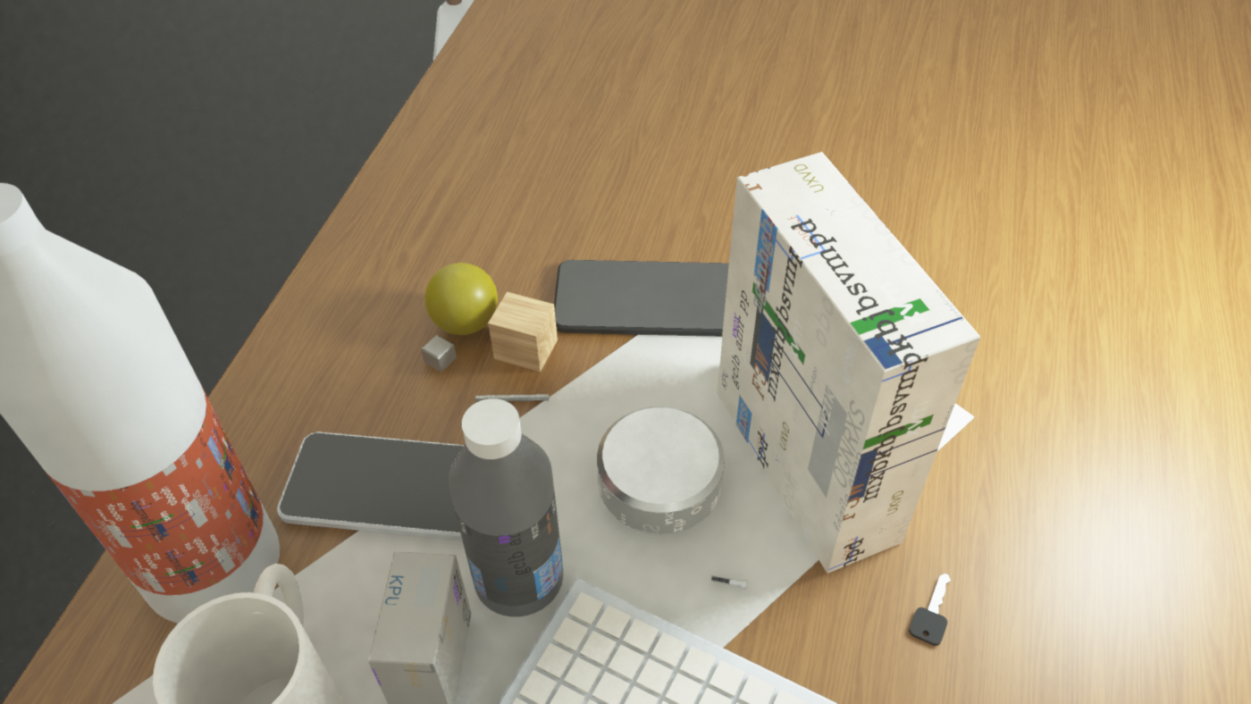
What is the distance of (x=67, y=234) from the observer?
219.8 cm

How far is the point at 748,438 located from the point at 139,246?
182.4 centimetres

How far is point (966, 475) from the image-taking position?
726 millimetres

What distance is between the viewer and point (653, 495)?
2.219ft

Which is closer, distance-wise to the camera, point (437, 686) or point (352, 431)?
point (437, 686)

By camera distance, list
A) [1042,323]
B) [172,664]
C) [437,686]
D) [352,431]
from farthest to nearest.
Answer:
1. [1042,323]
2. [352,431]
3. [437,686]
4. [172,664]

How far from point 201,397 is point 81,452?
7.1 centimetres

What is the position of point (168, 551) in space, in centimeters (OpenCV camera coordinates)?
(-25.8, 11.3, 59.4)

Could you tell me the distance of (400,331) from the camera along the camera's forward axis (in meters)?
0.816

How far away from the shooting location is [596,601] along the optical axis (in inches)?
25.53

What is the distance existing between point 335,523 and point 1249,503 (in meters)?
0.613

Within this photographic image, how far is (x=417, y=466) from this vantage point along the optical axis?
0.724 m

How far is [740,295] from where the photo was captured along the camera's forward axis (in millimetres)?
668

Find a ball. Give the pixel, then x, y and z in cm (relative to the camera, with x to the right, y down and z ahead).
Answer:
(461, 298), at (-12.0, -3.9, 77.3)

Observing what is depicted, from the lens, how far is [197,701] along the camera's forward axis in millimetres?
576

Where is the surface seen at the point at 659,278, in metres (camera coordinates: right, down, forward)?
(0.027, -0.059, 0.838)

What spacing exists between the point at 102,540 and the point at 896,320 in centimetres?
45.3

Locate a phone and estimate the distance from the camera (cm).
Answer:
[641, 297], 82.5 cm

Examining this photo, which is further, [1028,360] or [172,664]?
[1028,360]
